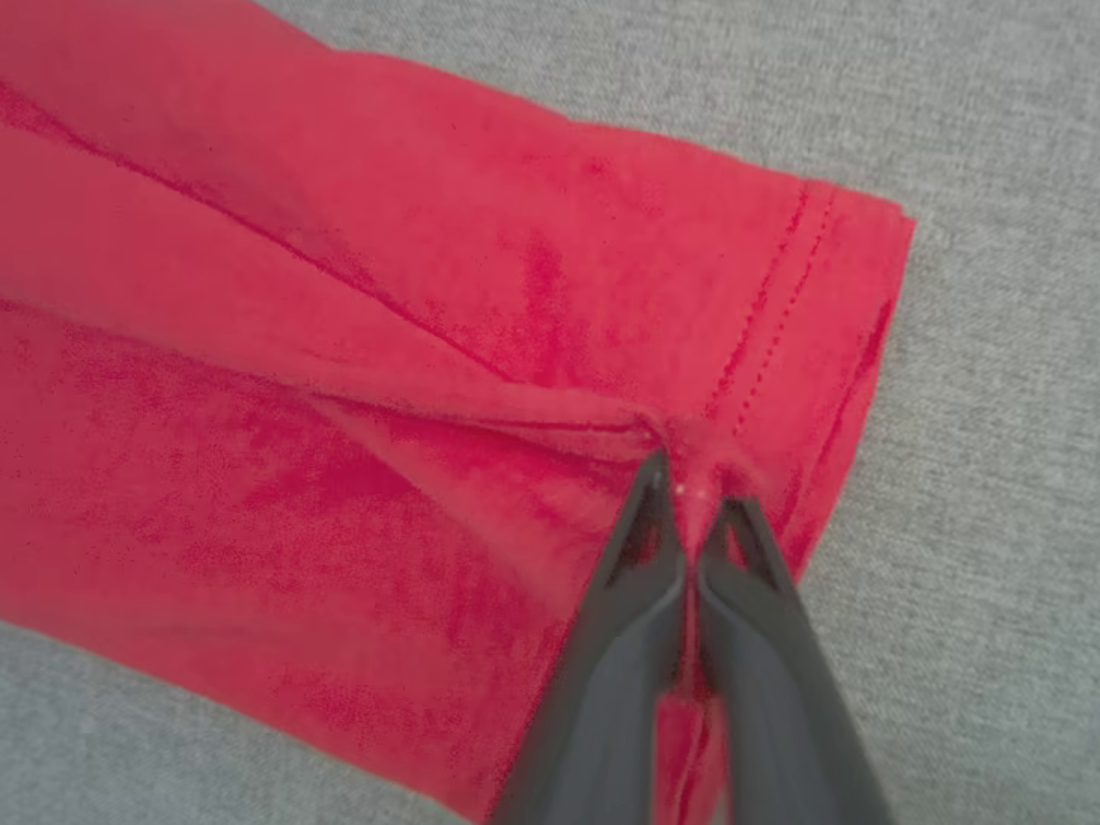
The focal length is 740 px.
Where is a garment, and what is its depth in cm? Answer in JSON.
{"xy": [218, 330], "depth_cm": 13.4}
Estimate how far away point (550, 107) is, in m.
0.145
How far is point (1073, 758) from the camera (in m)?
0.122
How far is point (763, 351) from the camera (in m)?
0.124
